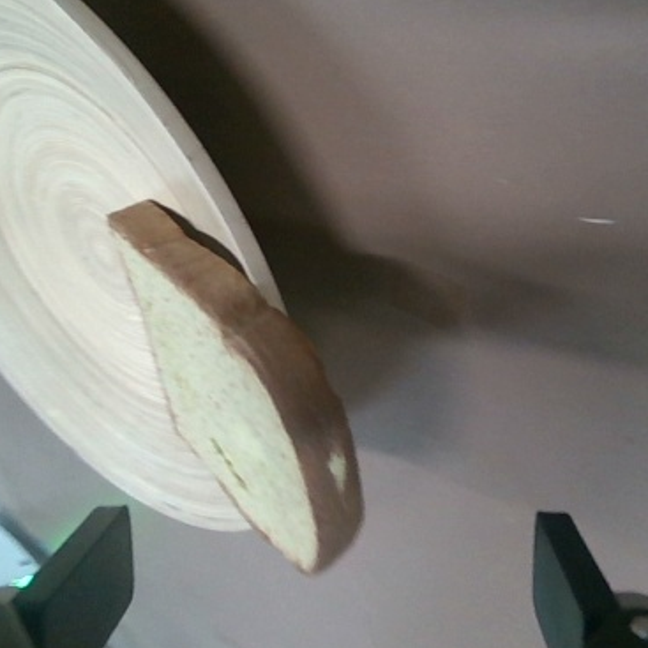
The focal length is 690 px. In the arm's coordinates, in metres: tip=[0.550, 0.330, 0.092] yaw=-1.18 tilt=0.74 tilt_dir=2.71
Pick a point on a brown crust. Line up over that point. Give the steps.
Brown crust: pixel (260, 332)
Going straight down, the gripper lands at: (506, 322)
Offset right in the image ≈ -0.054 m
Offset up in the image ≈ 0.014 m
Image right, in the arm's axes = (cos(yaw), sin(yaw)) = (cos(-1.18), sin(-1.18)) = (0.381, -0.925)
Image up, in the arm's axes = (-sin(yaw), cos(yaw)) = (0.925, 0.381)
Move = offset right × image right + offset up × image up = -0.054 × (0.381, -0.925) + 0.014 × (0.925, 0.381) = (-0.008, 0.055) m
Target = tip + move = (0.550, 0.330) + (-0.008, 0.055) = (0.542, 0.385) m
Distance to move = √((-0.008)² + 0.055²) = 0.056 m
Lined up to begin with (within 0.02 m)? 0.056 ≥ 0.02, so no
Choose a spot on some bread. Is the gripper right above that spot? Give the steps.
Bread: pixel (256, 406)
Going straight down, the gripper lands at: (506, 322)
Offset right in the image ≈ -0.051 m
Offset up in the image ≈ -0.008 m
Image right, in the arm's axes = (cos(yaw), sin(yaw)) = (cos(-1.18), sin(-1.18)) = (0.381, -0.925)
Image up, in the arm's axes = (-sin(yaw), cos(yaw)) = (0.925, 0.381)
Move = offset right × image right + offset up × image up = -0.051 × (0.381, -0.925) + (-0.008) × (0.925, 0.381) = (-0.027, 0.044) m
Target = tip + move = (0.550, 0.330) + (-0.027, 0.044) = (0.523, 0.374) m
Distance to move = √((-0.027)² + 0.044²) = 0.052 m
Lined up (within 0.02 m)? 0.052 ≥ 0.02, so no
